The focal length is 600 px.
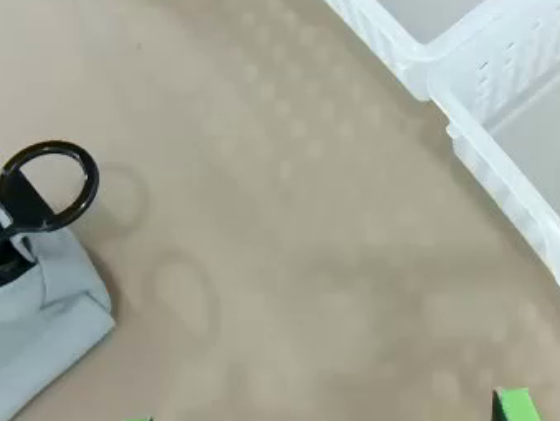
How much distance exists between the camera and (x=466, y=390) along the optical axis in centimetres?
22.7

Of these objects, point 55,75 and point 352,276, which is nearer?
point 352,276

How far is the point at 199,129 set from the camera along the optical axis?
270mm

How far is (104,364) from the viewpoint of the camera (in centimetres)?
26.2

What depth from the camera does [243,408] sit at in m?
0.245

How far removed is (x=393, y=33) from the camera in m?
0.181

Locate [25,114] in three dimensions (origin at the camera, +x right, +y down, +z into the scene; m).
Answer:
(-0.133, -0.052, 0.293)

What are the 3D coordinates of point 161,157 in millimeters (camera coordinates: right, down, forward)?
(-55, -25, 272)

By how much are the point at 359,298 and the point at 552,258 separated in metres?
0.094

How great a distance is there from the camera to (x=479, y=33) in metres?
0.179

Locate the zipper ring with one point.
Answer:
[47,185]

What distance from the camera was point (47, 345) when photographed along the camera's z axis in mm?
251

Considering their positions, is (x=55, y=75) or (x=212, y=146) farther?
(x=55, y=75)

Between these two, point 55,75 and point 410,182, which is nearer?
point 410,182

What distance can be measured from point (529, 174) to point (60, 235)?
0.196 metres

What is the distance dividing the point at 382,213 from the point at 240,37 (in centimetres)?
10.6

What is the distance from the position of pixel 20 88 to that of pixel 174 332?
0.157 m

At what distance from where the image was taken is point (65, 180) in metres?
0.281

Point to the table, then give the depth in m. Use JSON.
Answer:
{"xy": [281, 175], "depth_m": 0.258}
